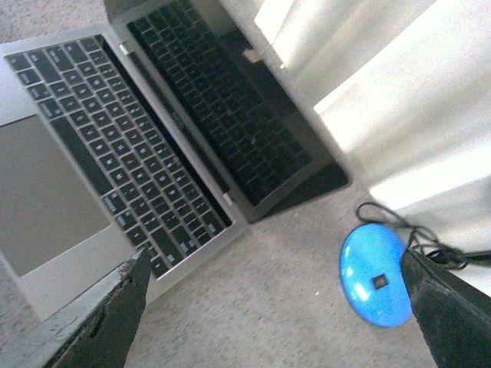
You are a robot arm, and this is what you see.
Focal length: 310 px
For the fingertips to be even with the laptop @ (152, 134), the arm must advance 0.254 metres.
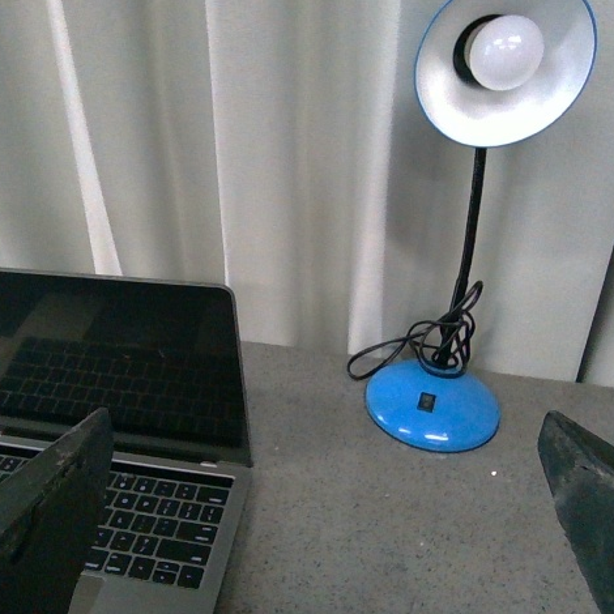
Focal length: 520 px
For the fingertips to be even with the blue desk lamp, the arm must advance 0.322 metres.
